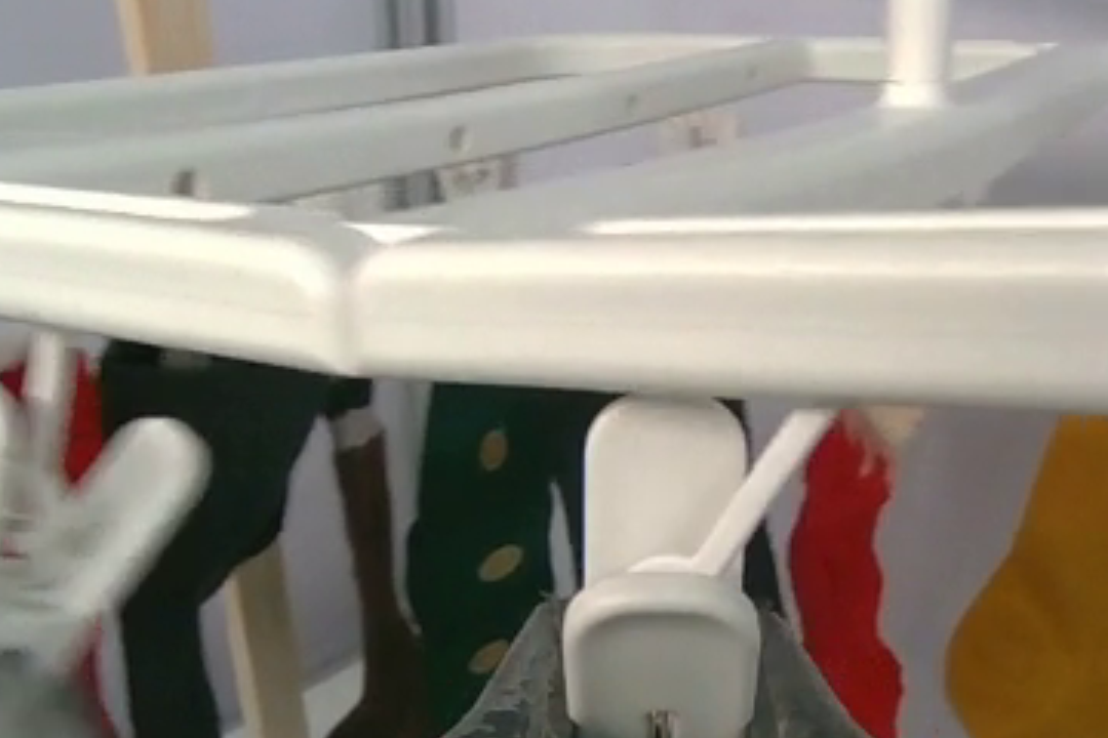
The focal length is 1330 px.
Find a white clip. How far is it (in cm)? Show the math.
Pixel: (663, 619)
Edges: (565, 638), (755, 678)
Apparent size = sqrt((755 - 565)^2 + (678 - 638)^2) = 194 px
Actual size ≈ 1.7 cm
Depth = focal length * actual size / apparent size = 1330 * 1.7 / 194 = 11.7 cm
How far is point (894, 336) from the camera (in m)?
0.11
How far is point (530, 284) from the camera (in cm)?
13.0
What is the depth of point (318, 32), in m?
0.69
